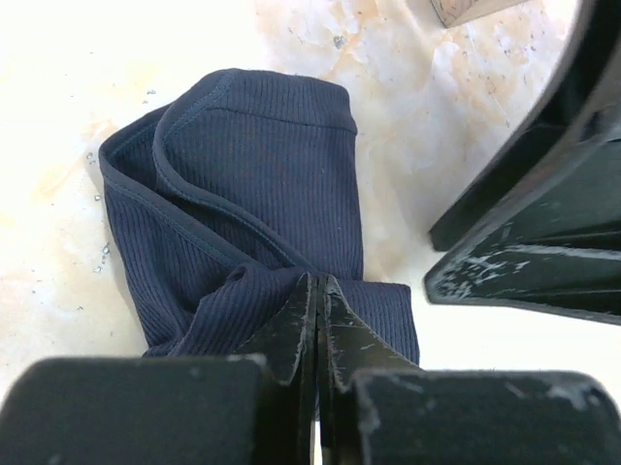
How far does the spot at (25, 87) lie from the point of view of this shot?

15.2 centimetres

What distance separates the spot at (51, 391) from the camera?

3.2 centimetres

Could you estimate how far the spot at (453, 222) is from the camera?

18.3 centimetres

Say the depth of the spot at (521, 273).

14.0 centimetres

How far would I have to move to get from the spot at (453, 222) to the spot at (90, 282) in a straight line?

14.7 centimetres

The spot at (375, 345) or the spot at (149, 325): which one is nearer the camera?

The spot at (375, 345)

